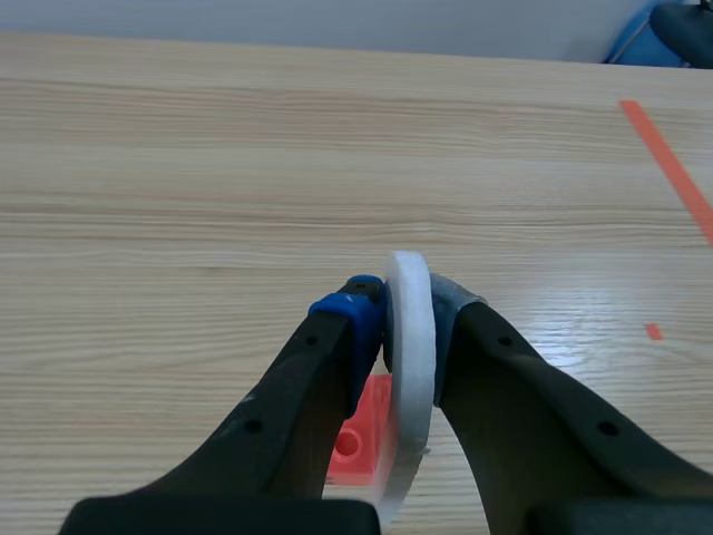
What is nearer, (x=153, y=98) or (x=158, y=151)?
(x=158, y=151)

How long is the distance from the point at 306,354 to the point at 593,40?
1644 millimetres

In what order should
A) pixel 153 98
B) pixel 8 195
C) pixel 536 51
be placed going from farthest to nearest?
pixel 536 51 > pixel 153 98 > pixel 8 195

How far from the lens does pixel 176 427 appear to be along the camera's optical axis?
0.20m

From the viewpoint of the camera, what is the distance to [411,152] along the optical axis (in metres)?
0.33

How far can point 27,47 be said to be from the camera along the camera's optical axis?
36.1cm

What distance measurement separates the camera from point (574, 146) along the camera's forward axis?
0.35m

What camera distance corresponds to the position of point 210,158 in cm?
30.5

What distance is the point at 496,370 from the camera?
105 millimetres

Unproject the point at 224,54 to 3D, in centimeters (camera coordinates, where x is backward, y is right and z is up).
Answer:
(-37.8, -11.8, 19.4)

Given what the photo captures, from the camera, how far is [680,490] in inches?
2.55

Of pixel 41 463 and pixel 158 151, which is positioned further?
pixel 158 151

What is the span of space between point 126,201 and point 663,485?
0.30m

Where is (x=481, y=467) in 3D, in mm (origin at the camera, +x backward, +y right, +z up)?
(-113, 31, -49)

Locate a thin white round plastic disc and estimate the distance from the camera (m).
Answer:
[410, 390], 0.114 m

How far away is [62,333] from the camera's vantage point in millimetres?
226

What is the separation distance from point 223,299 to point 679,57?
151.9 cm

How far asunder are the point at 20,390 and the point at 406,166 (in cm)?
26.2
